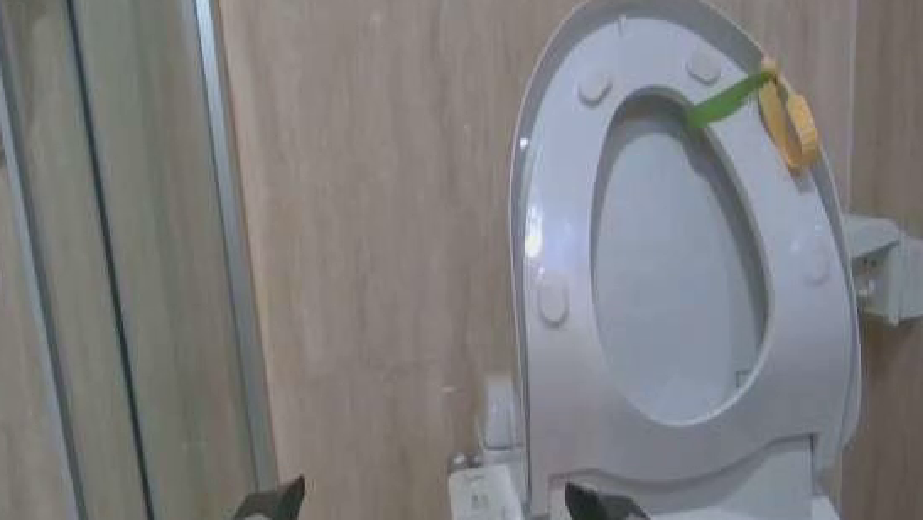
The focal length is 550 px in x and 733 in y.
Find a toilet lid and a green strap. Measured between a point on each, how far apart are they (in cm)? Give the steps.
Toilet lid: at (689, 346), depth ≈ 69.3 cm
Green strap: at (731, 98), depth ≈ 63.8 cm
Gap across the image ≈ 22.1 cm
Depth gap = 69.3 - 63.8 = 5.5 cm
Total distance = √(gap across the image² + depth gap²) = √(22.1² + 5.5²) = 22.8 cm
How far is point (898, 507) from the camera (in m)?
0.938
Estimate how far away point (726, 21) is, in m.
0.655
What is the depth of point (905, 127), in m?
0.861
